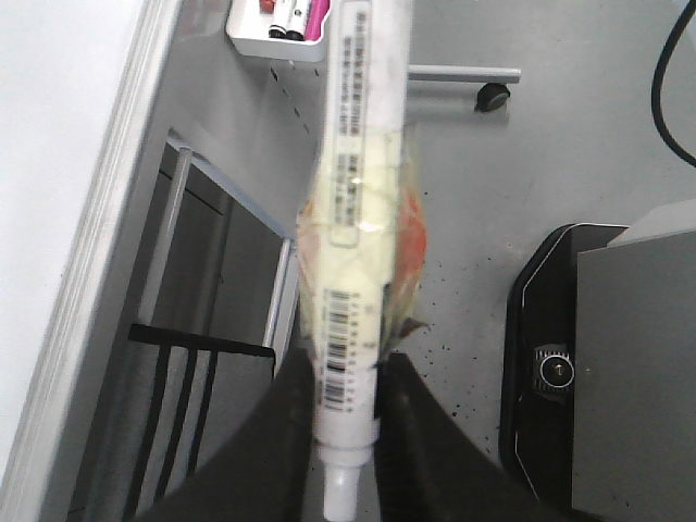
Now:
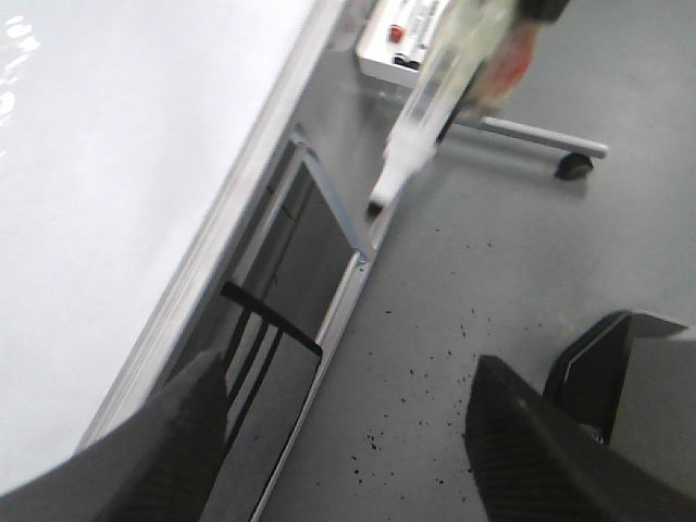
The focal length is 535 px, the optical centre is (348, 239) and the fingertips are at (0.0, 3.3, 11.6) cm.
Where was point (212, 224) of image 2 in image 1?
[75, 278]
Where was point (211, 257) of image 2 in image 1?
[82, 318]
